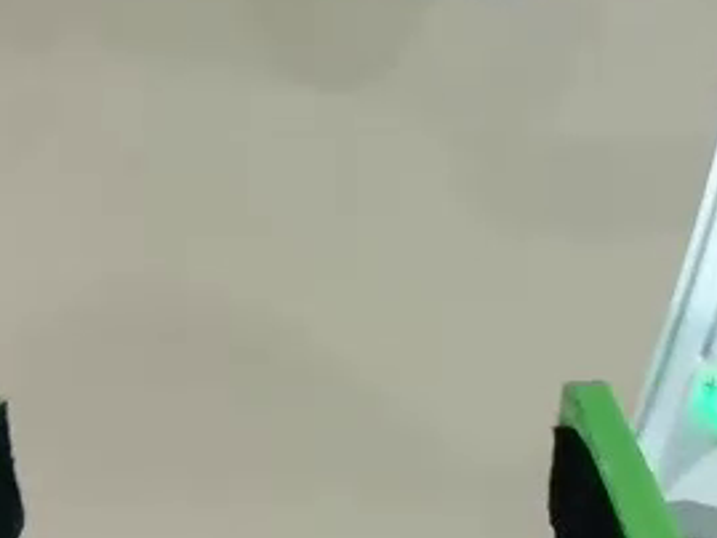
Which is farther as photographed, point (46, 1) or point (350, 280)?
point (350, 280)

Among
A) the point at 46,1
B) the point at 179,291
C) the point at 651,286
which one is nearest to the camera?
the point at 46,1

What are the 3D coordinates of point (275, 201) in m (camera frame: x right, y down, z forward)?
(-0.030, -0.024, 0.349)

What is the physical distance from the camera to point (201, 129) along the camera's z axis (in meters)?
0.333

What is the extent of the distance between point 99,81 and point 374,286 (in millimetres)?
129

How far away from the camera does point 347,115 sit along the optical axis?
34.3 cm

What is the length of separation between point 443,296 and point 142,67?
146 millimetres

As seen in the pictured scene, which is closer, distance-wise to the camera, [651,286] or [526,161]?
[526,161]

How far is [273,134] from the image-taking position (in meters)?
0.339

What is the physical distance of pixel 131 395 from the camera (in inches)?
14.37

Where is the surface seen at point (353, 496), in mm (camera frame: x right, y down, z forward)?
(-1, 97, 404)

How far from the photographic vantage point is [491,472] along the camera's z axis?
417 millimetres

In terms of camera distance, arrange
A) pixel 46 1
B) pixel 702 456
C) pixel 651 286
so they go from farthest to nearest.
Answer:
pixel 702 456
pixel 651 286
pixel 46 1

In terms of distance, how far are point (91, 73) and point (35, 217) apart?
0.183 feet

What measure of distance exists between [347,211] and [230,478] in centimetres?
12.1

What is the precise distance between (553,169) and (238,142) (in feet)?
0.401

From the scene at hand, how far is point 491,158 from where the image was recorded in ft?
1.189

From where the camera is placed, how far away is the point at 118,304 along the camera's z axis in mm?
350

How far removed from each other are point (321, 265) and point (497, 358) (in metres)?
0.087

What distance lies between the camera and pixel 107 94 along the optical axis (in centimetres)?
32.0

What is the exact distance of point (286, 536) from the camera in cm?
40.5

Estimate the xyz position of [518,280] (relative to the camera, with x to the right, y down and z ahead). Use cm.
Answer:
(6.4, 0.6, 38.4)
